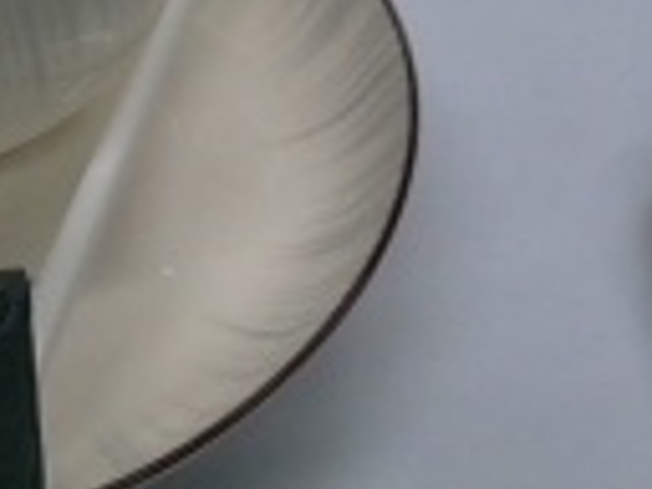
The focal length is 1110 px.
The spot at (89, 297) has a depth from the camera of 0.206 metres.
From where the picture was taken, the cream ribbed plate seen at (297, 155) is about 0.222 metres away.
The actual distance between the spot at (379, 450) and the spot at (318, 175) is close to 0.056 metres.
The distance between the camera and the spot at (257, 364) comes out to 0.185 metres.
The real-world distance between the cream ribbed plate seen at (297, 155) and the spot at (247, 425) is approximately 0.057 metres.
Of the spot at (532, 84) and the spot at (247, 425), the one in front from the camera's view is the spot at (247, 425).
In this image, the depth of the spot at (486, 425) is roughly 0.198 metres.
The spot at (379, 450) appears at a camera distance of 0.194 metres.
